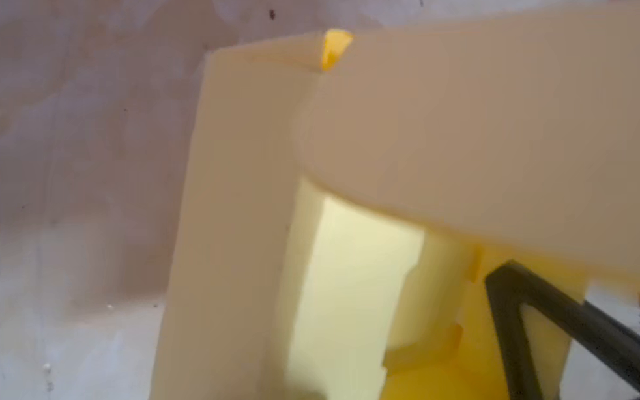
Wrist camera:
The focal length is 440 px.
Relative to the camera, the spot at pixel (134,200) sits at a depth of 154 mm.
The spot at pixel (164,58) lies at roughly 163 mm from the camera.
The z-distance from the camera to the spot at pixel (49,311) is 134 mm.
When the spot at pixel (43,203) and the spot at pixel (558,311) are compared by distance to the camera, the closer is the spot at pixel (43,203).
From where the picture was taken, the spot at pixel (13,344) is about 127 mm away.
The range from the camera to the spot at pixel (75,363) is 139 mm.
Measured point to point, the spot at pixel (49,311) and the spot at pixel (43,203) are 33 mm apart.
